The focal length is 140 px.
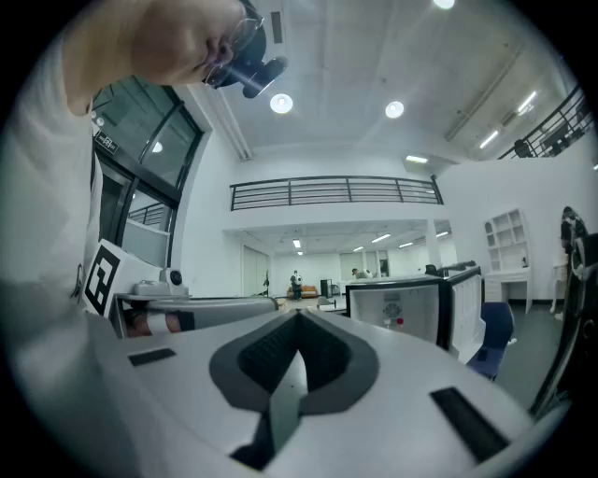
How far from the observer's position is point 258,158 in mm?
3910

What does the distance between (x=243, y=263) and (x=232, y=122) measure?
4011 millimetres

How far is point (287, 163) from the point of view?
377.4cm

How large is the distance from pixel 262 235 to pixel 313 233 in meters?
1.91

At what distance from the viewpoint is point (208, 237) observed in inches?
105.94

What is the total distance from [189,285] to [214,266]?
2.758ft

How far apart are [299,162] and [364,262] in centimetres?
576.2

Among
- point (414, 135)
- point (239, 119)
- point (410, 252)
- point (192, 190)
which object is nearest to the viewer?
point (192, 190)

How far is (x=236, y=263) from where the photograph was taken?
393.2 cm

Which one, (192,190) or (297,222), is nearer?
(192,190)

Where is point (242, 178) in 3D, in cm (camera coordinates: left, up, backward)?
(168.2, 182.1, -373.8)

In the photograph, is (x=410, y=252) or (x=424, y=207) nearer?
(x=424, y=207)

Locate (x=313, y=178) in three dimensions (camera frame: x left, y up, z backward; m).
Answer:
(-0.352, 1.654, -3.532)

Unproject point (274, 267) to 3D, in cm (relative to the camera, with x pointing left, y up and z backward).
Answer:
(137.8, -140.3, -732.8)

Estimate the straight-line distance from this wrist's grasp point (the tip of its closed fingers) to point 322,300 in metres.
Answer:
4.36

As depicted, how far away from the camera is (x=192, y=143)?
7.832 ft

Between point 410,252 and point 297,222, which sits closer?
point 297,222

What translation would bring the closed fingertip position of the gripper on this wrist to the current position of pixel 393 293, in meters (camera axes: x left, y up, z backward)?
(-0.517, -0.233, -0.552)

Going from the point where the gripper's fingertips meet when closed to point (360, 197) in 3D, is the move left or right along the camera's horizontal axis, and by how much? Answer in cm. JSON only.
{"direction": "right", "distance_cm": 157.2}

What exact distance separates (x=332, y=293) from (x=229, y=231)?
622.3 cm

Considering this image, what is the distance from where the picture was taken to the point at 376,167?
3.67 meters

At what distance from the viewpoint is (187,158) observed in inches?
91.07

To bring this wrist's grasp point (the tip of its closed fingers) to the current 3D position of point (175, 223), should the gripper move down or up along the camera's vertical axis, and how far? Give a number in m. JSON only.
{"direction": "up", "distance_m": 0.368}

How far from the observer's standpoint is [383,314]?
26.29 inches

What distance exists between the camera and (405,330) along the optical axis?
0.57 meters

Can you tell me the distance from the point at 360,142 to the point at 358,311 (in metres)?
4.81

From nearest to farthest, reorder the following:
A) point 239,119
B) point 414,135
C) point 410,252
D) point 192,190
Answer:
point 192,190
point 239,119
point 414,135
point 410,252
